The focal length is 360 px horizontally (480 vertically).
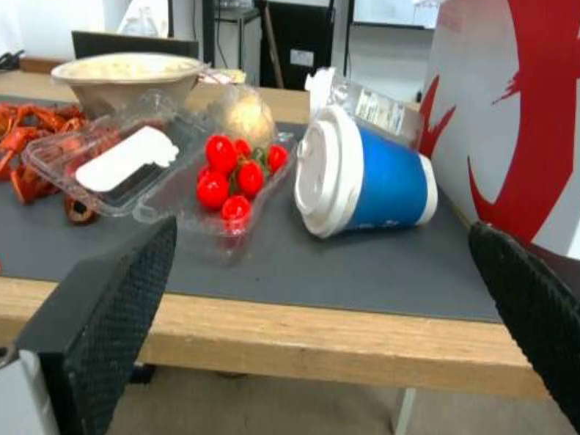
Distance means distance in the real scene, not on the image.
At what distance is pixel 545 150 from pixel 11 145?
19.35 inches

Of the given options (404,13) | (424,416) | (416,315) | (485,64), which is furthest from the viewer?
(404,13)

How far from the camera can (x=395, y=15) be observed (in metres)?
2.398

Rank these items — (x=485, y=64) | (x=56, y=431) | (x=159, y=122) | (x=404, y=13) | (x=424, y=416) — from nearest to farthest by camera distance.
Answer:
(x=56, y=431) < (x=485, y=64) < (x=159, y=122) < (x=424, y=416) < (x=404, y=13)

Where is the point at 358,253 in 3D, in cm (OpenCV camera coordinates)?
(6.1, 2.4, 31.9)

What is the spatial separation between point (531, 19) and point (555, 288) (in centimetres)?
26.0

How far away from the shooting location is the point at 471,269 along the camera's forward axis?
1.020 feet

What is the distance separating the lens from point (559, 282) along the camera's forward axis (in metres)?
0.083

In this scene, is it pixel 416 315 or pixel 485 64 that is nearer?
pixel 416 315

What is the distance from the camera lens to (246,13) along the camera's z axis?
1.830 meters

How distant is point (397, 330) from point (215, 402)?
1.018 meters

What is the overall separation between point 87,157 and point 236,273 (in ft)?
0.617

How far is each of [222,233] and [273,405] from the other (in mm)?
976

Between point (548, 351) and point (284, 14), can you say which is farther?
point (284, 14)

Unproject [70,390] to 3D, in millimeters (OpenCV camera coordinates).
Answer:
(-42, 25, 68)

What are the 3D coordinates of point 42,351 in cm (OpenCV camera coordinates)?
(-4.7, 1.9, 6.7)

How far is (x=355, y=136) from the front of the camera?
29.9cm

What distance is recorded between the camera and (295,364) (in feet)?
0.774

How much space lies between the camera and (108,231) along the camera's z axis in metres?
0.316

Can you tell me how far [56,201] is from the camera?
0.348m

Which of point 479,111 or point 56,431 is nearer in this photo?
point 56,431

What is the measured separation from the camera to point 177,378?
1.195m

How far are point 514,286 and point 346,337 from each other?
153 millimetres
